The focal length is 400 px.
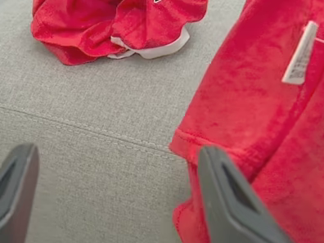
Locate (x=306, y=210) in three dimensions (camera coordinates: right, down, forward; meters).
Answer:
(0.069, 0.043, 0.203)

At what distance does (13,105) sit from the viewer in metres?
0.38

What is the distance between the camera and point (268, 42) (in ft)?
0.71

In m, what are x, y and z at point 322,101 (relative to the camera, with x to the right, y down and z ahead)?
(0.072, -0.009, 0.192)

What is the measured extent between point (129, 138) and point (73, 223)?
0.361 feet

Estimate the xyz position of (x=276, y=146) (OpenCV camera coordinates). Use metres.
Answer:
(0.056, 0.013, 0.206)

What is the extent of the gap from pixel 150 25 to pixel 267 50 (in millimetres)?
188

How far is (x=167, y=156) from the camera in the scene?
1.141 feet

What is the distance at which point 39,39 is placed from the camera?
1.329 feet

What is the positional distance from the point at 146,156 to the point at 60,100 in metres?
0.10

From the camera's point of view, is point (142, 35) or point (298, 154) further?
point (142, 35)

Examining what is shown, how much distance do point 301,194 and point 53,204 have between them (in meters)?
0.26

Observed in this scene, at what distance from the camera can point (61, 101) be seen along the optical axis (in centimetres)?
38.0

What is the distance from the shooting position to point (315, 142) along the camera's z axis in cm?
19.7

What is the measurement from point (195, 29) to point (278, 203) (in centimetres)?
28.8

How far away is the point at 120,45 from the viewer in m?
0.41

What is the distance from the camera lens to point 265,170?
204mm

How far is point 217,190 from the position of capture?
3.61 inches

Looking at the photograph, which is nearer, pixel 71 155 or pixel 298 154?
pixel 298 154

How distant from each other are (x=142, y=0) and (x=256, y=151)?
0.24 m
